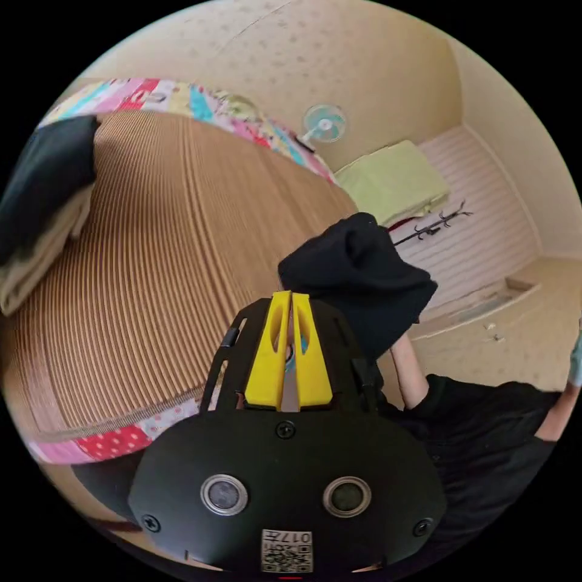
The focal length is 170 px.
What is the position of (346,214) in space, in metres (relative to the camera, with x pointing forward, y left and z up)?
(1.012, -0.351, 0.535)

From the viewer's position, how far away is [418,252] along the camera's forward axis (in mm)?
2118

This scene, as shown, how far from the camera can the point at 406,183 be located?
160.2 cm

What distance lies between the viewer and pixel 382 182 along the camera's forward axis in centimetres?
175.4

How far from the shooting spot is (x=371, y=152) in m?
1.674

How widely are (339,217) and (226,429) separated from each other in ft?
3.327

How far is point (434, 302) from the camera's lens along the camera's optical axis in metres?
2.149

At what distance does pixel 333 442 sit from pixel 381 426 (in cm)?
1.8

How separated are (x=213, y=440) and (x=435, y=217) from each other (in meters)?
2.943

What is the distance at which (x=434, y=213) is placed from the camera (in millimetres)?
1763

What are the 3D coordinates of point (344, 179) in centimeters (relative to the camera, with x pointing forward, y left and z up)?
(199.9, -71.6, 162.2)

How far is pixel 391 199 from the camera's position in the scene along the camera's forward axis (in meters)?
1.775

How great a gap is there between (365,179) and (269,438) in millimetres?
2602

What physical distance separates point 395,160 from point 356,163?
536 mm

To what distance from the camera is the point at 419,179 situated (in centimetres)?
149.9

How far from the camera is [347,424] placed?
4.6 cm

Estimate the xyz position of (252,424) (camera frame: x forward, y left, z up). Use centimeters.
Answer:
(4.6, 1.3, -4.2)
